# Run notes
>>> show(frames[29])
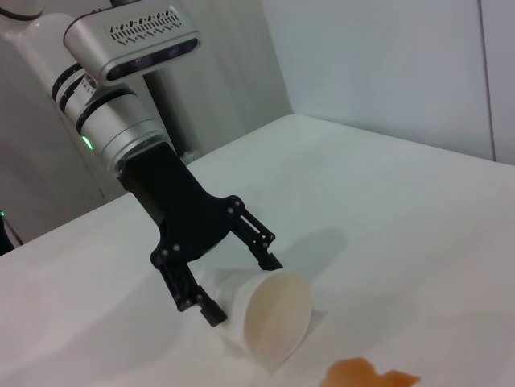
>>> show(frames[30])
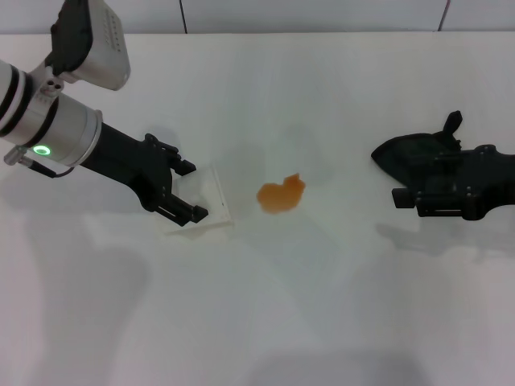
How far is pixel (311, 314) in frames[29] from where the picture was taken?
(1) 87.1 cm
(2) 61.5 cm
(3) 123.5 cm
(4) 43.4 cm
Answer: 4
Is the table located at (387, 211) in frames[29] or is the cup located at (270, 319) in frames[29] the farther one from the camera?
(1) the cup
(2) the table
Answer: 2
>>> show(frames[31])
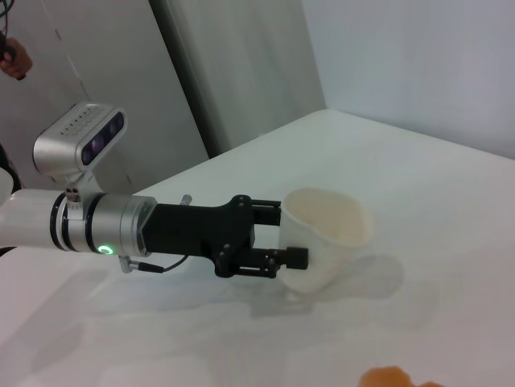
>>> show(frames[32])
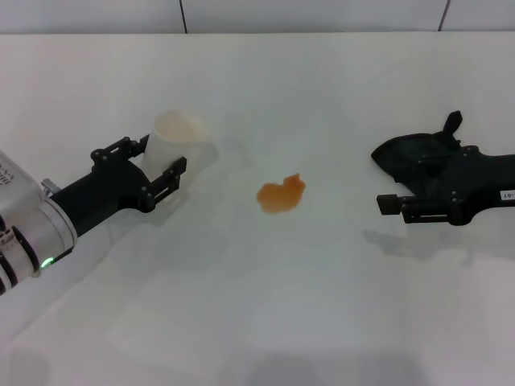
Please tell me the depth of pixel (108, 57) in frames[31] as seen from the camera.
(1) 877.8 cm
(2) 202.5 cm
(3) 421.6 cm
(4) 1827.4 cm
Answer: 2
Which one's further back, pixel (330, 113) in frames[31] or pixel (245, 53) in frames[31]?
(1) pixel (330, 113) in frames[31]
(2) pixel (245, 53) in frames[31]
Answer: 2
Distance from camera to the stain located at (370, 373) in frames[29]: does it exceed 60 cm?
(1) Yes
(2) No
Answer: 2
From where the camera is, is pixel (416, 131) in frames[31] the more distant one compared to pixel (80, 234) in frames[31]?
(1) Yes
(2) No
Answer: 1
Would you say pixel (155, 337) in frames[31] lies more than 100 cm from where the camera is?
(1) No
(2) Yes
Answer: 1
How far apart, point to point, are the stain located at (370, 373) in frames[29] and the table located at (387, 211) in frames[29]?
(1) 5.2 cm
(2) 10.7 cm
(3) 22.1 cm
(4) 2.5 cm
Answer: 3
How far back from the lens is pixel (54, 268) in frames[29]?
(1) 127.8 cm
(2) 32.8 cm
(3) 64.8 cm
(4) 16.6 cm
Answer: 3
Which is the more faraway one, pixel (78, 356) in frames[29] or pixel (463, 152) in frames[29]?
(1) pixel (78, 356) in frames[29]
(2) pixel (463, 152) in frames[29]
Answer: 2
